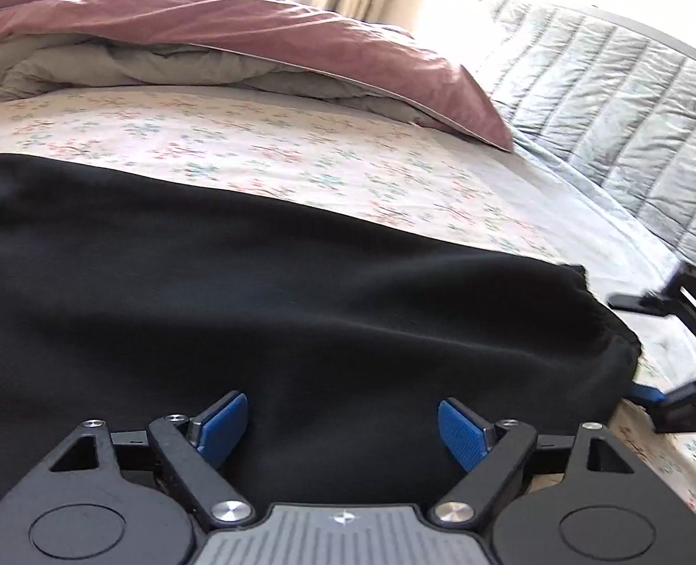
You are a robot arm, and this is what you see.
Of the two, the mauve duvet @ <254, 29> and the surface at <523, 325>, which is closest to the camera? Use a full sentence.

The mauve duvet @ <254, 29> and the surface at <523, 325> differ in depth, and the closer of them is the surface at <523, 325>.

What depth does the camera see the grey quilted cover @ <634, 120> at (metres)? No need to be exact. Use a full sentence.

From the lens, the grey quilted cover @ <634, 120> is about 0.73 metres away.

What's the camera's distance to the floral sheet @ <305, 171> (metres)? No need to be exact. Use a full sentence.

The distance between the lens and the floral sheet @ <305, 171> is 0.40 metres.

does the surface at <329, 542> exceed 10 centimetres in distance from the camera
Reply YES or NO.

NO.

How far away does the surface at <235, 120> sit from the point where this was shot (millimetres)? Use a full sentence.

The surface at <235, 120> is at a depth of 482 millimetres.

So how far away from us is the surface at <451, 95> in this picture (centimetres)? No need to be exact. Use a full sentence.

In this image, the depth of the surface at <451, 95> is roughly 77 centimetres.

